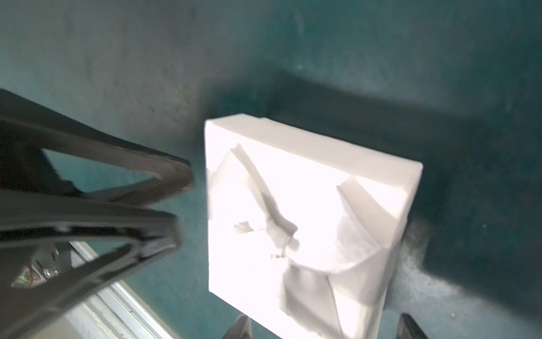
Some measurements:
Input: I'd like the distance from the camera to the spot at pixel (152, 197). (Unit: centimetres)
Output: 13.6
Input: Depth comparison between the spot at pixel (540, 112) and the spot at pixel (47, 303): which is farther?
Output: spot at pixel (47, 303)
Input: How far is the spot at pixel (67, 6) from where the picture was taken (centimetres)?
Output: 21.1
